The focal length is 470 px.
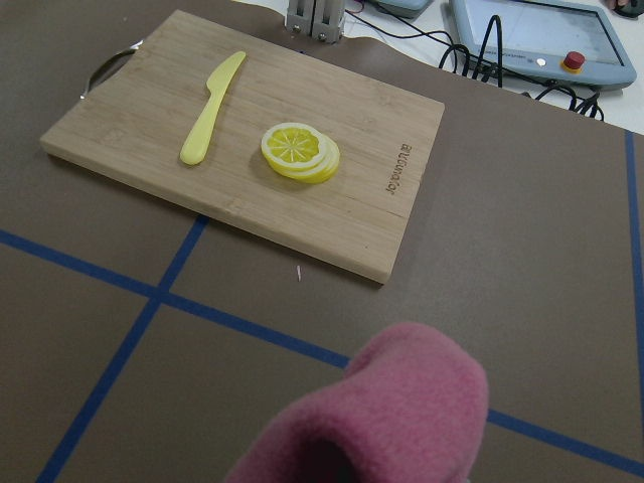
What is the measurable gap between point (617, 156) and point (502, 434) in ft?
1.200

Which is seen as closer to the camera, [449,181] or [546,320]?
[546,320]

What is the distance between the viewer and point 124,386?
0.321m

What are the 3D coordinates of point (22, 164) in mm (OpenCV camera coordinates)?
(-266, -67, 410)

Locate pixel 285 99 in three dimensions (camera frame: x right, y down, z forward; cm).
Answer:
(-3.9, -14.6, 48.2)

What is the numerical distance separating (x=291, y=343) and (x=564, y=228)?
11.57 inches

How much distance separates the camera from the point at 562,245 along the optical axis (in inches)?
17.51

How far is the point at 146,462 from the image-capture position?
29.8cm

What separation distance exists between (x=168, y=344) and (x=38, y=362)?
86 mm

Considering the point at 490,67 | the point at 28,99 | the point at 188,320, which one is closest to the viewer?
the point at 188,320

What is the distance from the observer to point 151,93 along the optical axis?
460 millimetres

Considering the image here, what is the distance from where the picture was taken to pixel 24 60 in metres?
0.482

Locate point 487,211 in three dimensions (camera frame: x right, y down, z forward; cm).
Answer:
(16.0, -2.8, 45.5)

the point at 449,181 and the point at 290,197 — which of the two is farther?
the point at 449,181

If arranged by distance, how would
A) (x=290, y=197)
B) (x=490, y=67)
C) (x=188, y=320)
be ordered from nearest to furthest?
(x=188, y=320) < (x=290, y=197) < (x=490, y=67)

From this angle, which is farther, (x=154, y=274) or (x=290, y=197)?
(x=290, y=197)

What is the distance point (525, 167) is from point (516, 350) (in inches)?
8.42

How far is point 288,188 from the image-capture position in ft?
1.369

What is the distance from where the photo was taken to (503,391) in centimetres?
35.6

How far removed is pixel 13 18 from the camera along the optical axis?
1.697ft

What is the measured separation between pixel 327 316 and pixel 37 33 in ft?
1.477

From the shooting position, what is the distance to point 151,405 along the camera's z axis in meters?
0.317

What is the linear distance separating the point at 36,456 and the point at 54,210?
0.635 ft
